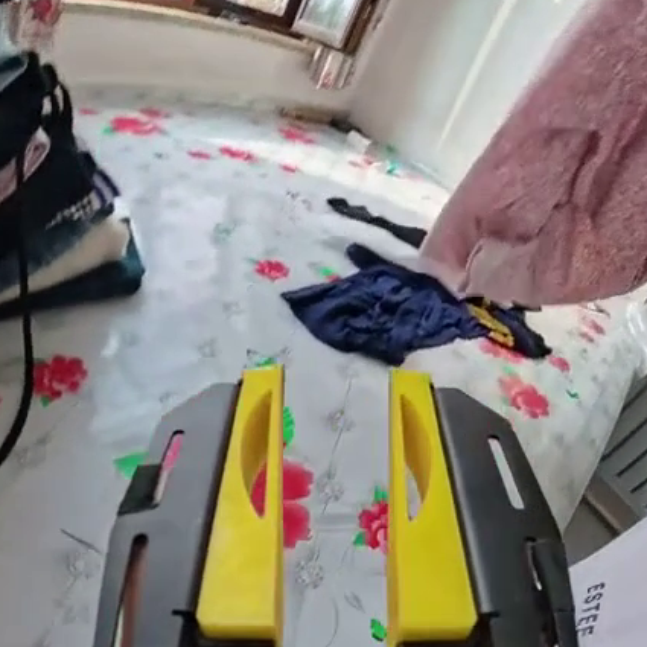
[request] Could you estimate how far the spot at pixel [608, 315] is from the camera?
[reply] 1.66 meters
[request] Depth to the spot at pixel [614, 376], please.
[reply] 1.21 meters
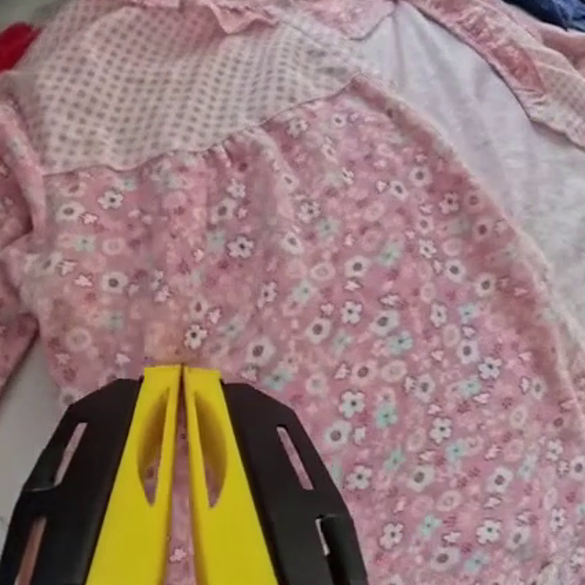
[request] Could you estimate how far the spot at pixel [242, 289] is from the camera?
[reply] 0.22 meters
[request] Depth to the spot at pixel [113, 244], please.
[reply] 0.21 meters
